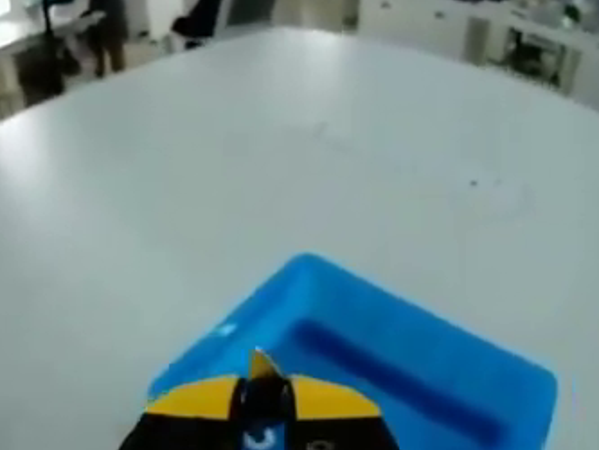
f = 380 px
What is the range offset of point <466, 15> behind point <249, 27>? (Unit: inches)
16.3 in
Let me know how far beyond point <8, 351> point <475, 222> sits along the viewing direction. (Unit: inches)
5.6 in
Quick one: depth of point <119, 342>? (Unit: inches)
9.0 in
